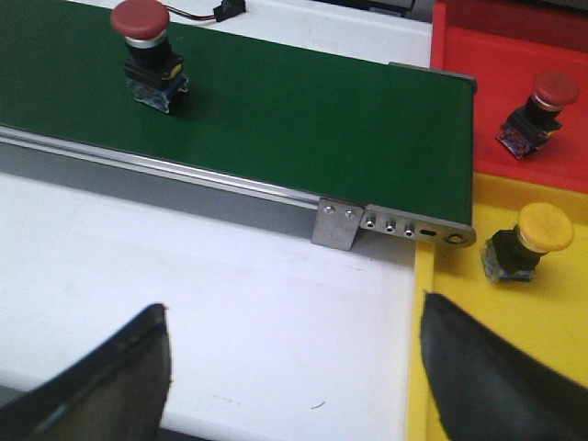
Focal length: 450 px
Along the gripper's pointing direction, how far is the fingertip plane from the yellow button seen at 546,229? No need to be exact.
Close to 19 centimeters.
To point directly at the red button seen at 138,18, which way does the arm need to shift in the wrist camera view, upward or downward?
It's up.
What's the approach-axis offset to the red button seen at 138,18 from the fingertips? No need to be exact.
About 22 centimeters, forward only.
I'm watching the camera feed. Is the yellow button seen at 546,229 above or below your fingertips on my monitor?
The yellow button seen at 546,229 appears above the fingertips in the shot.
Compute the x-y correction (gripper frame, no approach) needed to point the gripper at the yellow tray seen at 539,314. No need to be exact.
The gripper should go 19 centimeters right and 13 centimeters down.
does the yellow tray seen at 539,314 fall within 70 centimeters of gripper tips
Yes.
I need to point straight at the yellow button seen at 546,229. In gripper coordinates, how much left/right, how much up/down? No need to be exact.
Move 17 centimeters right and 5 centimeters down.
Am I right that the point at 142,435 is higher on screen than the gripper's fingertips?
No.
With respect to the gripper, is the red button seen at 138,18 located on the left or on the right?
Easy: left.
